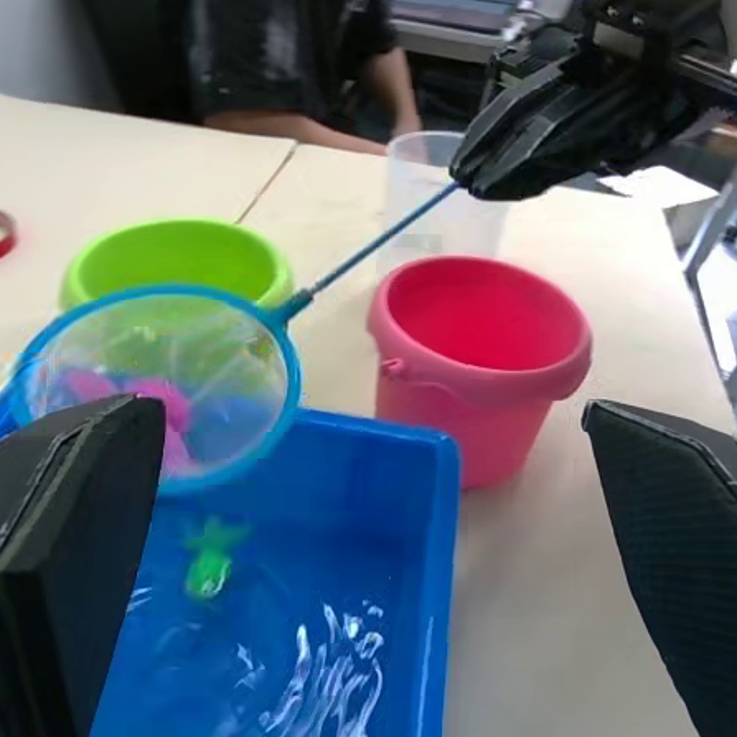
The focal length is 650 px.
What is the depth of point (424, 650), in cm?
19.8
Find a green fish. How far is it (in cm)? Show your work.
Position in the image: (210, 568)
Opposite edges: (189, 595), (222, 526)
Size in pixels = √((222 − 189)² + (595 − 526)²) = 76 px
Real size ≈ 3.2 cm
Depth = focal length × real size / size in pixels = 650 × 3.2 / 76 = 27.4 cm
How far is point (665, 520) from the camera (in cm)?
7.7
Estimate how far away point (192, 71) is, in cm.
87.0
